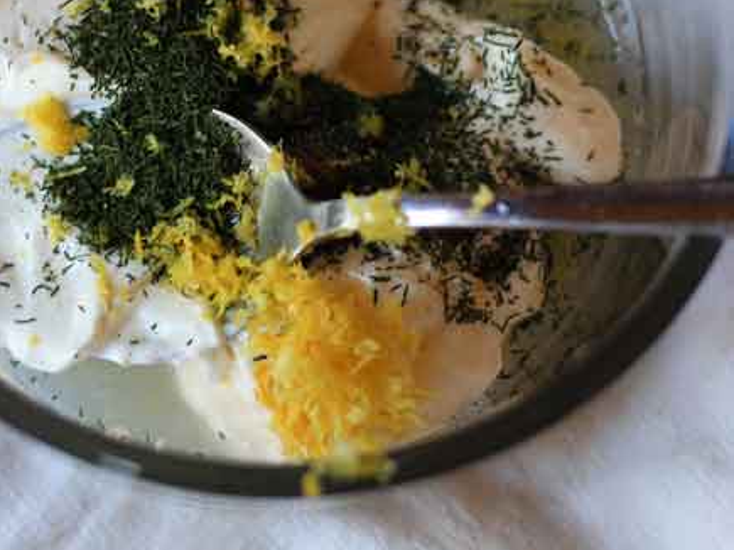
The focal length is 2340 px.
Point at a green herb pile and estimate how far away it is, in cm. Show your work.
Position in the image: (201, 73)
Edges: (46, 39), (535, 167)
Apparent size = sqrt((535 - 46)^2 + (167 - 39)^2) = 505 px
Actual size: about 8.0 cm
Depth = focal length * actual size / apparent size = 2340 * 8.0 / 505 = 37.1 cm
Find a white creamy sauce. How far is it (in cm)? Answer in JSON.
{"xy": [324, 41], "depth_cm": 38.4}
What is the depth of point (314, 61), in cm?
38.3
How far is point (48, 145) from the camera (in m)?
0.365
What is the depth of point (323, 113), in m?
0.380
